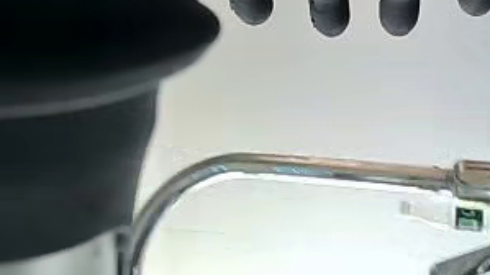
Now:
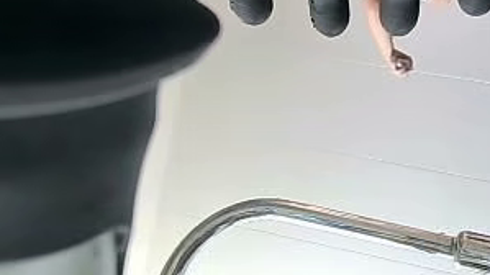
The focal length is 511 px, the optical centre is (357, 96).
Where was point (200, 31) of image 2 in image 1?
on the gripper
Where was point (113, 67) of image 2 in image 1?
on the gripper
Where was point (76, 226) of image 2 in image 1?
on the gripper
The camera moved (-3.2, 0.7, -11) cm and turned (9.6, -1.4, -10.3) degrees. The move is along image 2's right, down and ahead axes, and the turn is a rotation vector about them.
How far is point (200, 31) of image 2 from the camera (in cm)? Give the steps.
Same point in image 1: it moves with the camera, so can't triangulate
Depth by eye ≈ 7.2 cm
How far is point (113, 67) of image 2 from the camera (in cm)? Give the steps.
Same point in image 1: it moves with the camera, so can't triangulate
Depth by eye ≈ 6.0 cm
